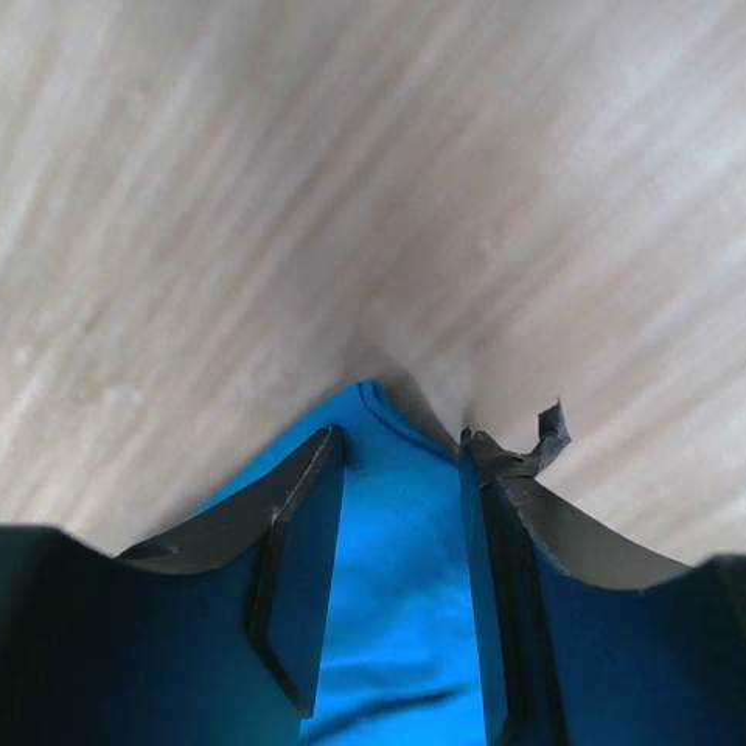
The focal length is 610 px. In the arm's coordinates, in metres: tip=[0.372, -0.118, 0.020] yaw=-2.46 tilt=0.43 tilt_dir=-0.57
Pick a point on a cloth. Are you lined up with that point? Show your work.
Cloth: at (400, 683)
Spot straight below the gripper: (401, 440)
Error right in the image ≈ -0.001 m
Error up in the image ≈ -0.097 m
Image right, in the arm's axes = (cos(yaw), sin(yaw)) = (cos(-2.46), sin(-2.46)) = (-0.777, -0.630)
Image up, in the arm's axes = (-sin(yaw), cos(yaw)) = (0.630, -0.777)
Move = error right * image right + error up * image up = -0.001 * (-0.777, -0.630) + (-0.097) * (0.630, -0.777) = (-0.060, 0.076) m
New position = tip + move = (0.372, -0.118) + (-0.060, 0.076) = (0.312, -0.042) m
Length of the move = sqrt((-0.060)^2 + 0.076^2) = 0.097 m
Lined up (within 0.02 m)? 0.097 >= 0.02, so no
